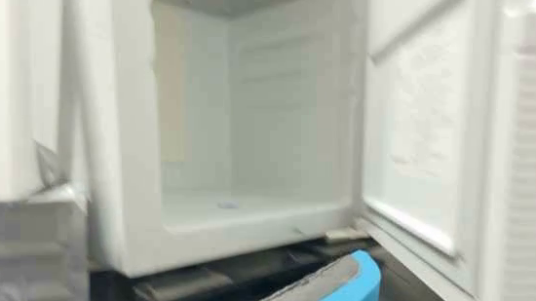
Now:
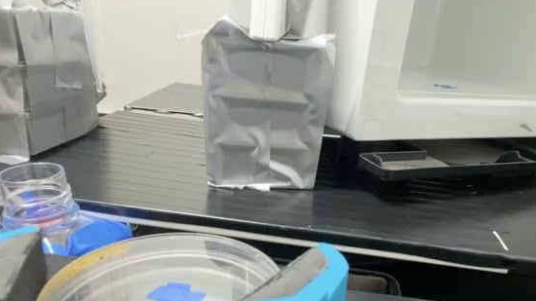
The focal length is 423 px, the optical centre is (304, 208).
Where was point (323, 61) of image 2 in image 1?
[73, 212]
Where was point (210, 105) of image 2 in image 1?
out of view
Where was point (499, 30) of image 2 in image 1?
[275, 152]
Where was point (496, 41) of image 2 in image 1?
[275, 161]
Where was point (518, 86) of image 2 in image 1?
[298, 195]
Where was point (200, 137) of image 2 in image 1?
out of view
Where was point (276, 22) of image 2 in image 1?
[14, 184]
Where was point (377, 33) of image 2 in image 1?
[128, 179]
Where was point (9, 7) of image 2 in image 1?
out of view
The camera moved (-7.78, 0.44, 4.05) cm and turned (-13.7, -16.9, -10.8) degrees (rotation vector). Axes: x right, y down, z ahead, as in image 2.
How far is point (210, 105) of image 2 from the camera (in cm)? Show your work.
Match in image 1: out of view, so can't triangulate
Depth ≈ 31.4 cm
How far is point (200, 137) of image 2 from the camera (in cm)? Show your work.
Match in image 1: out of view, so can't triangulate
Depth ≈ 46.8 cm
